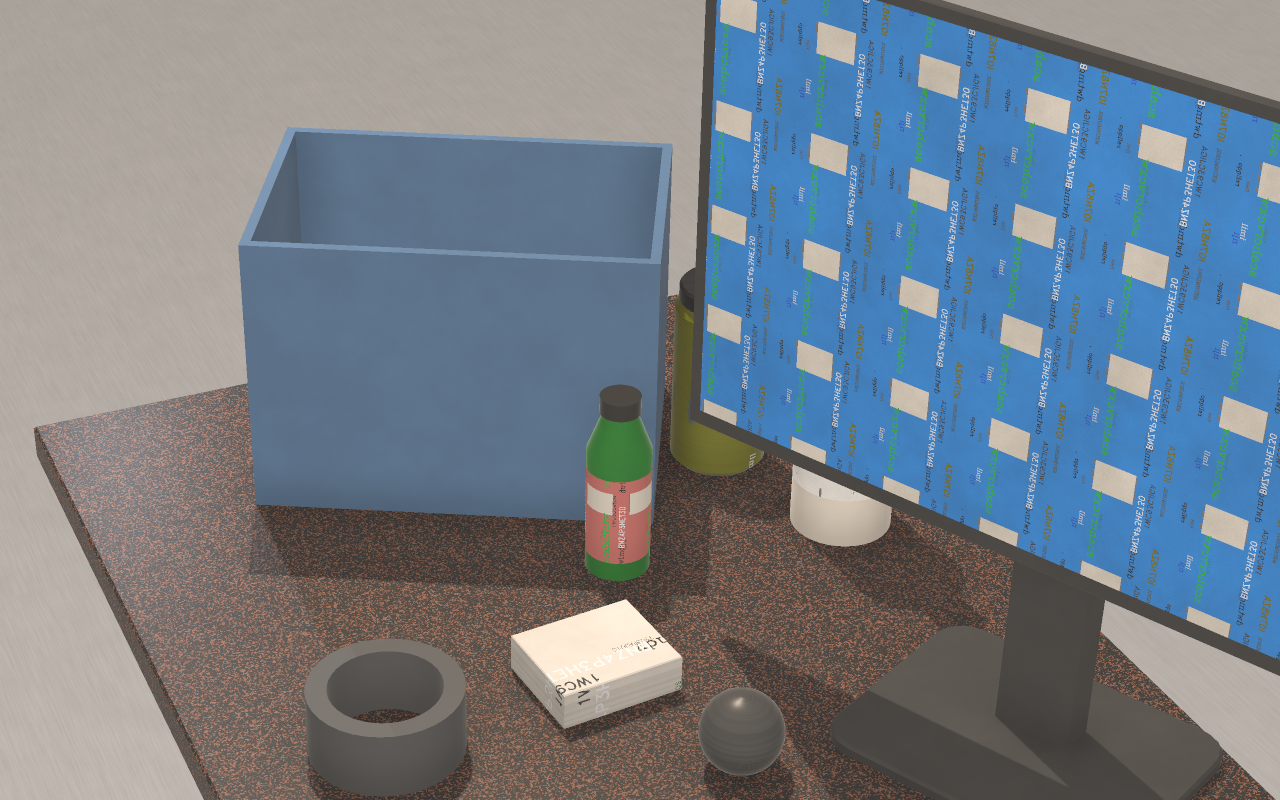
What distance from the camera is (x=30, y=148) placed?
414.9cm

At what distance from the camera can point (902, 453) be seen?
1.606m

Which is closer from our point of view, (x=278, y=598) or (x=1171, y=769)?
(x=1171, y=769)

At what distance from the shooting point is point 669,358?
207.8cm

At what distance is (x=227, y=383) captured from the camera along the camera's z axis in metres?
3.508

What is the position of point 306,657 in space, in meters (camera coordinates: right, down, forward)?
(-0.230, 0.178, 1.714)

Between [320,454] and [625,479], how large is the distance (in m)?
0.246

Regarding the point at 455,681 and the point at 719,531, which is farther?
the point at 719,531

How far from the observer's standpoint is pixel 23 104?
4.299m

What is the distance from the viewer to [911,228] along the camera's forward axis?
60.15 inches

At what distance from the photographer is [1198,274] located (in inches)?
55.43

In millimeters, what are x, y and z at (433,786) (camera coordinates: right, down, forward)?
(-133, 249, 1599)

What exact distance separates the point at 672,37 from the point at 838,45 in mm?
3146

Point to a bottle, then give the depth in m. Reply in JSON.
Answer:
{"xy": [618, 488], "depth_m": 1.759}

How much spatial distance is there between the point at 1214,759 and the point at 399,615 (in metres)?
0.568

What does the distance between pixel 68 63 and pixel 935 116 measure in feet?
10.612

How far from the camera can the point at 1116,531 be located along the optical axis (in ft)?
4.983

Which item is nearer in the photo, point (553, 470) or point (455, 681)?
point (455, 681)

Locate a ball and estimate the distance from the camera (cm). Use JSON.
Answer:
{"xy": [741, 731], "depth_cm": 158.2}
